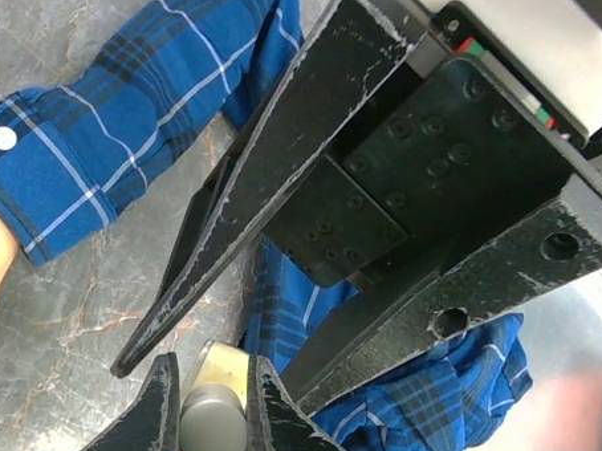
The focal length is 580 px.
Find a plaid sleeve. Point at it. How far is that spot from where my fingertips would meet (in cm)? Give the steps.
Where the fingertips would meet: at (217, 367), depth ~ 14.9 cm
Plaid sleeve: at (61, 154), depth ~ 30.6 cm
Forward = object depth - fingertip depth = 30.6 - 14.9 = 15.7 cm
Right of the fingertips ~ -8.5 cm
Down from the fingertips ~ -9.4 cm
Distance = sqrt(forward**2 + right**2 + down**2) = sqrt(15.7**2 + (-8.5)**2 + (-9.4)**2) = 20.2 cm
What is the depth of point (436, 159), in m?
0.150
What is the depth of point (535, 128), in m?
0.134
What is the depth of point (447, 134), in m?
0.145
